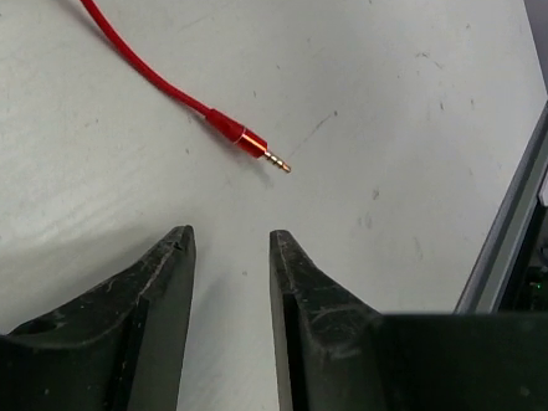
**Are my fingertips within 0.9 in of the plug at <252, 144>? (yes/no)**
no

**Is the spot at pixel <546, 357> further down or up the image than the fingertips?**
down

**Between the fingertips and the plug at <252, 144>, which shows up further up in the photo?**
the plug at <252, 144>

